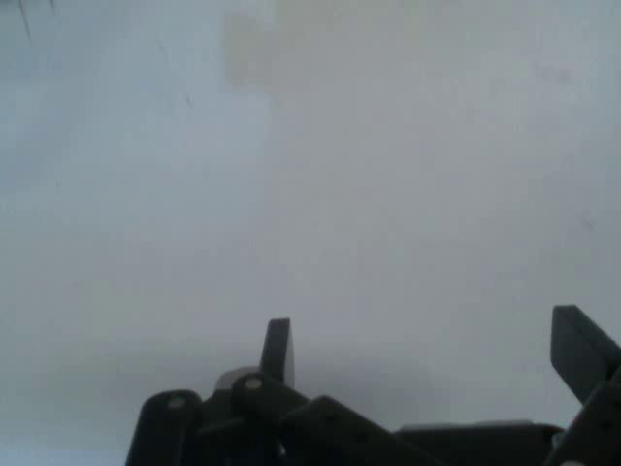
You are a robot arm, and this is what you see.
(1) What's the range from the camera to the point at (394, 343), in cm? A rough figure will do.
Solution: Maybe 38 cm.
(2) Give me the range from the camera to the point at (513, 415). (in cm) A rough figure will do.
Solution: Maybe 37 cm.
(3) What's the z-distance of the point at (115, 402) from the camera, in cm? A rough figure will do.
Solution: 41 cm from the camera.
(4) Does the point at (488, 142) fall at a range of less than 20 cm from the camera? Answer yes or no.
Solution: No
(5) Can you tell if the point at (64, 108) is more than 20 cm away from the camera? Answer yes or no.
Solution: Yes
